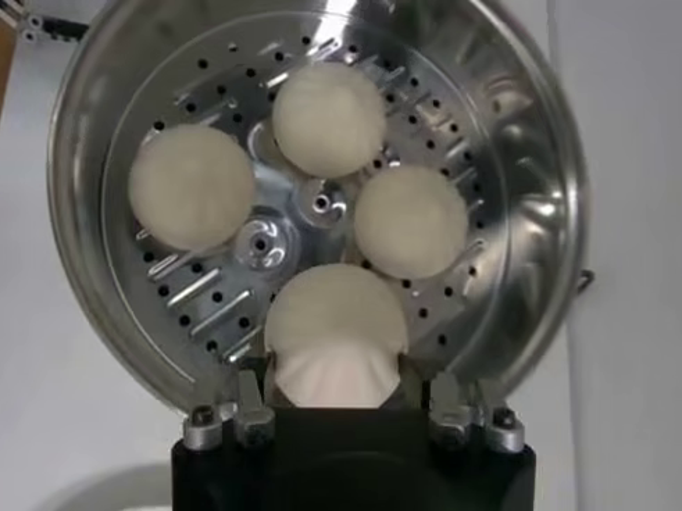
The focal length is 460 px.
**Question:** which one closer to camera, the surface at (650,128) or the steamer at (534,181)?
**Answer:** steamer at (534,181)

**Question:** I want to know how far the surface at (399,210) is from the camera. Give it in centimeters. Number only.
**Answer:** 28.5

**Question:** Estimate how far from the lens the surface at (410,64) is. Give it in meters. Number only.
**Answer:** 0.342

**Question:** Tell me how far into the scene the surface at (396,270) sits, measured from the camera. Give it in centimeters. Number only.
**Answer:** 29.7

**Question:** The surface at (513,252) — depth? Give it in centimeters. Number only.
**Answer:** 31.7

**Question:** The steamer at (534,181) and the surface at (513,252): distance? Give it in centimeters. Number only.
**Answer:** 4.9

